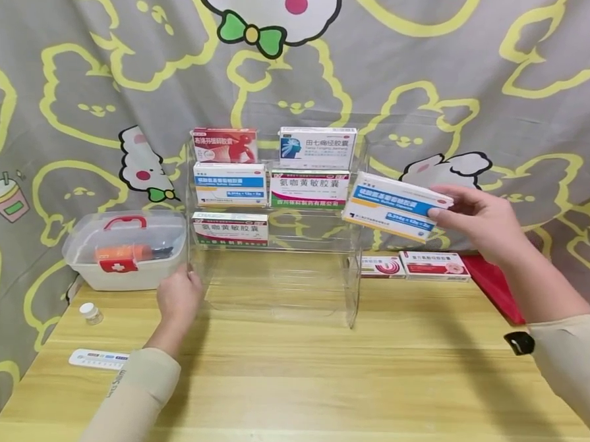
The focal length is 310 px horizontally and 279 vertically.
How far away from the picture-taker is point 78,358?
50.5 centimetres

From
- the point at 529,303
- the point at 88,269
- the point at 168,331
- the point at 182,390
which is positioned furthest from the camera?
the point at 88,269

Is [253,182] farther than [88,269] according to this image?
No

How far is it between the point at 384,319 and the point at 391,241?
22.4 cm

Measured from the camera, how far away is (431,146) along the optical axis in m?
0.57

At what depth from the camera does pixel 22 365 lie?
0.49 metres

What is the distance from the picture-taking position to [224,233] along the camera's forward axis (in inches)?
21.50

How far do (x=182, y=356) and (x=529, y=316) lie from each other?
51.6cm

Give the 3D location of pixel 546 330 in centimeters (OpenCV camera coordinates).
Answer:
(25.3, 12.3, 33.3)

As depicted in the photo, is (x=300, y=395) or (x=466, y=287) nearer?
(x=300, y=395)

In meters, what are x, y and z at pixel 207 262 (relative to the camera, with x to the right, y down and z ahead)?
(-0.211, 0.110, 0.718)

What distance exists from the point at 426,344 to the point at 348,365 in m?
0.15

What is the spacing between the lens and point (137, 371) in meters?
0.36

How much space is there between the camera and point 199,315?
1.949 feet

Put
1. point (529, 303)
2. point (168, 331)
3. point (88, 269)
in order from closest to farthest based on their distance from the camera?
point (529, 303) < point (168, 331) < point (88, 269)

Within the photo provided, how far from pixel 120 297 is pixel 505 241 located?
688mm

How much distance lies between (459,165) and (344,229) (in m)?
0.27

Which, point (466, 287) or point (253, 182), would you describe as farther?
point (466, 287)

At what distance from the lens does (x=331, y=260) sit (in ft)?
2.46

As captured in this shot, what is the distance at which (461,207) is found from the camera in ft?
1.44

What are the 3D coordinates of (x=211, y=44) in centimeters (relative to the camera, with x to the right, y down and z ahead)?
(-12.4, -28.9, 44.8)

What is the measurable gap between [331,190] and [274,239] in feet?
0.79

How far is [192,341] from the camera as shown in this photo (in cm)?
55.6
